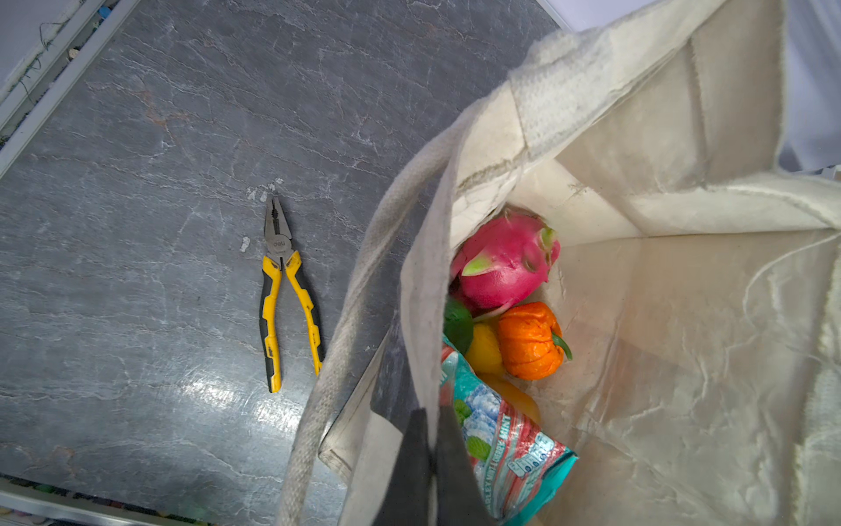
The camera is 0.337 m above the work surface.
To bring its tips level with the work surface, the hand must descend 0.248 m.
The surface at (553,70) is 0.264 m above the work surface.
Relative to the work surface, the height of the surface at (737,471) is 0.236 m.
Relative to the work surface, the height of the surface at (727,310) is 0.226 m.
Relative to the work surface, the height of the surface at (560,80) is 0.264 m.
